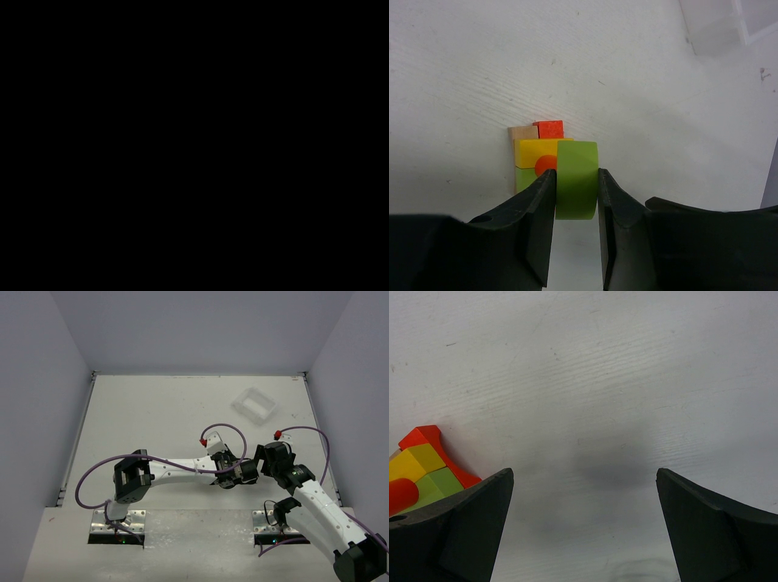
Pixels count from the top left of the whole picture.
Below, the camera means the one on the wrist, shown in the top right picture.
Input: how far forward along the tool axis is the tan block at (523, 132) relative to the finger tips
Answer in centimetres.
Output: 8.1 centimetres.
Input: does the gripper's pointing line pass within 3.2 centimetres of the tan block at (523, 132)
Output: Nope.
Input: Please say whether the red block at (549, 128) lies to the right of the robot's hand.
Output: Nope.
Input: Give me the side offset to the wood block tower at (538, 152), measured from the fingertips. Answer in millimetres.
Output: 34 millimetres left.
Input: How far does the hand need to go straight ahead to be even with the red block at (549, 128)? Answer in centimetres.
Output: 9.0 centimetres.
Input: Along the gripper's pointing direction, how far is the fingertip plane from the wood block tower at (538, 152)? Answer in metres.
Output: 0.054 metres.
